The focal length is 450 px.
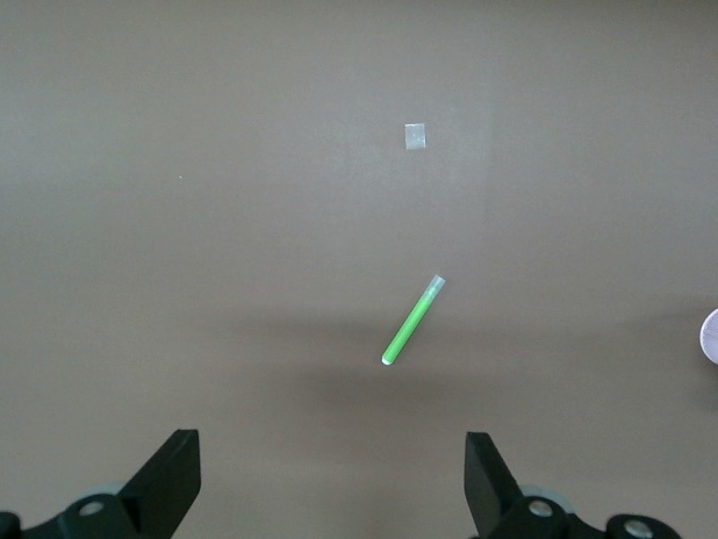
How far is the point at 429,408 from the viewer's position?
58.5 cm

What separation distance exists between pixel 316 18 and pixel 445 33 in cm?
15.7

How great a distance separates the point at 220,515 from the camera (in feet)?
2.046

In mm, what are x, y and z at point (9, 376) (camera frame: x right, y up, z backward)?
(-486, -150, -625)

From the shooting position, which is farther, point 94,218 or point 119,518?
point 94,218

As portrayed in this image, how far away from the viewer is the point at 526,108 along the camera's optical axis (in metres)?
0.537

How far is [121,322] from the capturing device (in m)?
0.604

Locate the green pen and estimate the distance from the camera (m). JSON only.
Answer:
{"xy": [413, 321], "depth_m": 0.563}

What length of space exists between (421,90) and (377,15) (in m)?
0.103

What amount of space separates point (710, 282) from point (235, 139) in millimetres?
613

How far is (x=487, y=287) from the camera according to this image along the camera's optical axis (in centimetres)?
56.3

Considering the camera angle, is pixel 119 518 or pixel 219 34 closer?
pixel 119 518

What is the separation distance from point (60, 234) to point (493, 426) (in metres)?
0.624

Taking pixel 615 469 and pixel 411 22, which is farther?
pixel 615 469

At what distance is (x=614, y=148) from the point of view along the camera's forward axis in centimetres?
53.4

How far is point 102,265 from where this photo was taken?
598 millimetres

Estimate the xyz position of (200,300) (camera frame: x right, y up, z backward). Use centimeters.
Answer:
(-20.8, -4.1, -59.3)

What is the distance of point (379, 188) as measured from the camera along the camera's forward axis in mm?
561
